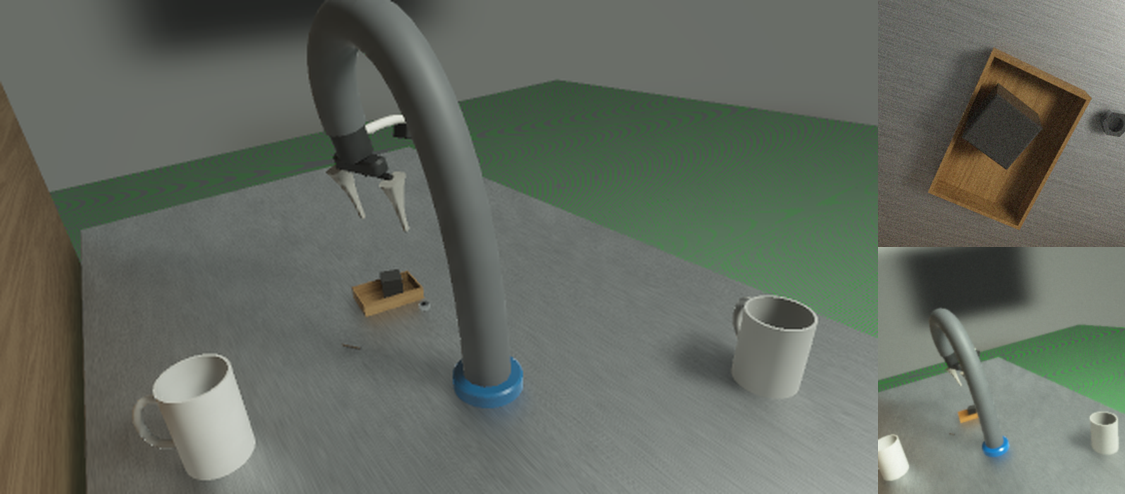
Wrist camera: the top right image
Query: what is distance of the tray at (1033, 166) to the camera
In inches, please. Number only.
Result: 10.4
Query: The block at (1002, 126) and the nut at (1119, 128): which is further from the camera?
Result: nut
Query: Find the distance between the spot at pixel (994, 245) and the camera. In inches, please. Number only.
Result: 11.3
